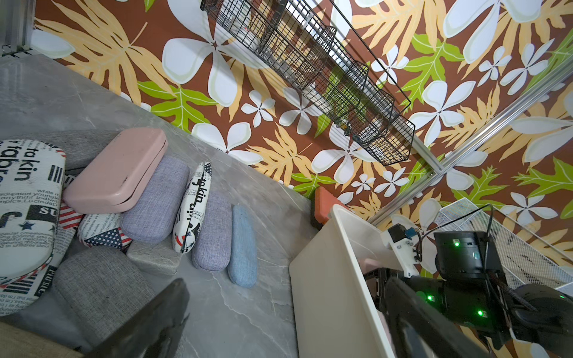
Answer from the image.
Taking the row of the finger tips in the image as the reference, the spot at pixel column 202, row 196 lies above it.
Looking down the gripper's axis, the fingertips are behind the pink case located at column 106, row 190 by 5.7 inches.
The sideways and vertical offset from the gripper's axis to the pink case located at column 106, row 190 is 8.4 inches left and 1.3 inches down.
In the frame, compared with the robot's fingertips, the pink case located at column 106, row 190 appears higher.
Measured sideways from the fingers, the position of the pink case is 8.4 inches left.
